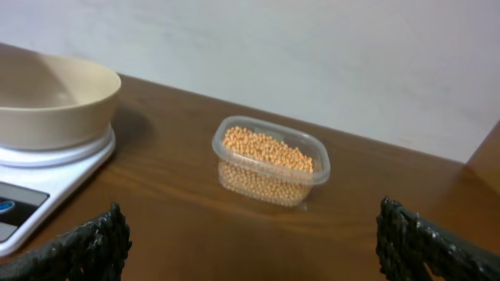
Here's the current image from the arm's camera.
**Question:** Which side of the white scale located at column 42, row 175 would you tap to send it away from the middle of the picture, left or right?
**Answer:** right

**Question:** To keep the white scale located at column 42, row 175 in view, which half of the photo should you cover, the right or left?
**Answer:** right

